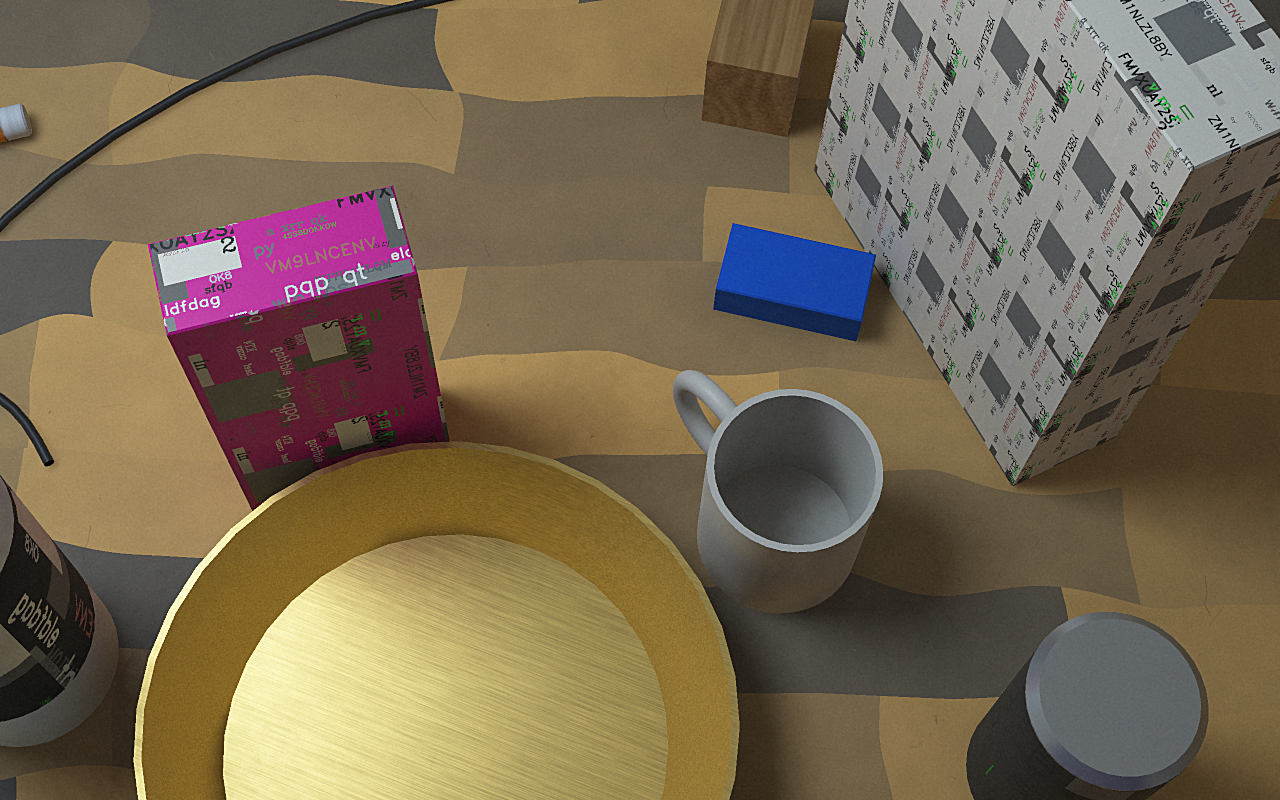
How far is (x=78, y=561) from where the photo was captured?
77.3cm

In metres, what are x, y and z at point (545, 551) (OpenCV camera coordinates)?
(-0.041, 0.067, 0.774)

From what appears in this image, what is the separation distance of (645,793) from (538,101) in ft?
1.147

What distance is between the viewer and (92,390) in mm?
808

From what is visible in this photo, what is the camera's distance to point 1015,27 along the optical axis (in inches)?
24.52

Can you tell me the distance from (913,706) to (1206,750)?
4.92 inches

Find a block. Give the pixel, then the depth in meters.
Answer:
[794,282], 0.815 meters

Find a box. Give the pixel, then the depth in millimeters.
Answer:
[303,337], 655 millimeters

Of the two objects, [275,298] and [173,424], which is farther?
[173,424]

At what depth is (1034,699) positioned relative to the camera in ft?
2.076

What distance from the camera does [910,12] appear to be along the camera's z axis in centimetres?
69.5

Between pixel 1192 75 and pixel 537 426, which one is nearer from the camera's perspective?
pixel 1192 75

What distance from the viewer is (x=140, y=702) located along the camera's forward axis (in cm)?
70.2

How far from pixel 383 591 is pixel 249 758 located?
0.089 m

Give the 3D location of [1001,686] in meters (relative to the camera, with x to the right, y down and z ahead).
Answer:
(0.156, 0.123, 0.759)

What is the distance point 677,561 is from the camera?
73.2 centimetres

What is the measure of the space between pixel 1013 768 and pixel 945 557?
0.439 ft

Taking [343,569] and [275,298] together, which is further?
[343,569]

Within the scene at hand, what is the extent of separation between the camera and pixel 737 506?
2.581 feet
